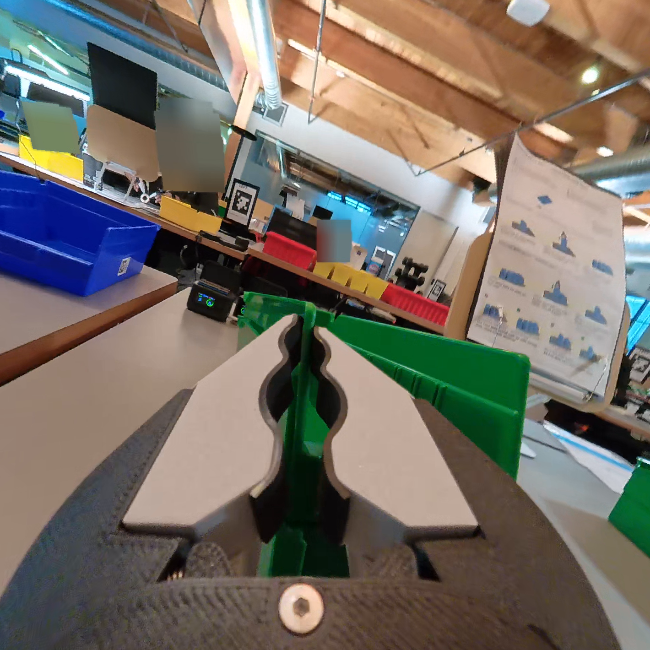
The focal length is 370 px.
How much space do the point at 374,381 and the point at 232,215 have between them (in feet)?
9.825

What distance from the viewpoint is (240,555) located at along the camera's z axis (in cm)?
7.1

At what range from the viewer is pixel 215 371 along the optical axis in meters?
0.100

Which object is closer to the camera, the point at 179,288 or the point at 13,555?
the point at 13,555

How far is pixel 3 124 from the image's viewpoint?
8.171 feet

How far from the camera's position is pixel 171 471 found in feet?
0.230

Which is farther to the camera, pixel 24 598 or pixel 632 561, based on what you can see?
pixel 632 561

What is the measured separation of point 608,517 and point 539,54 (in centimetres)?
499.0

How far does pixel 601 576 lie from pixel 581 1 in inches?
158.72

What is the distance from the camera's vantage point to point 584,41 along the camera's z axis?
315.4 cm

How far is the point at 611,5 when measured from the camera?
3046 millimetres

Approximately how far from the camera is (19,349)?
0.325m

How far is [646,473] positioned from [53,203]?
1068mm

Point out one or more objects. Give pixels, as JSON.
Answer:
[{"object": "blue bin", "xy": [25, 227]}]

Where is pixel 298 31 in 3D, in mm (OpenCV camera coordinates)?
(-364, -3700, 5047)

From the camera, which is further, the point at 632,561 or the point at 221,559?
the point at 632,561

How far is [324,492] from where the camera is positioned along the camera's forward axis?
0.246 feet

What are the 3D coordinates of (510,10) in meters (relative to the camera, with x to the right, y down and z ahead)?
(1.388, -2.356, 3.092)
